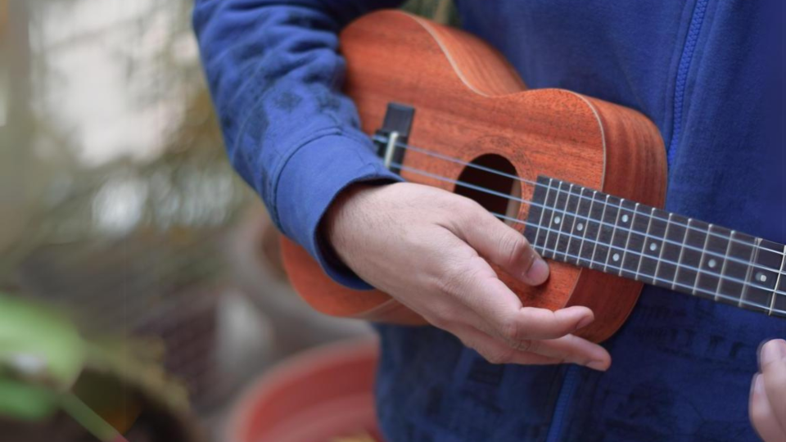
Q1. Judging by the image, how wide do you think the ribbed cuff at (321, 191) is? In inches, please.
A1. 3.1 inches

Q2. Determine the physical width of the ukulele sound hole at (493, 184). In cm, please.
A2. 4.8 centimetres

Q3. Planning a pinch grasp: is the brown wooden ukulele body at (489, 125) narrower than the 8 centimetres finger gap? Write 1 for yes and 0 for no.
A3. 0

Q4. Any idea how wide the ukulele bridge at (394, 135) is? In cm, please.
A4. 2.4 centimetres

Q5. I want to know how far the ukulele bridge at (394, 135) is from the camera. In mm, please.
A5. 883 millimetres

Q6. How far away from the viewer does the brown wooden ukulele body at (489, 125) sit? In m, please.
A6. 0.826 metres

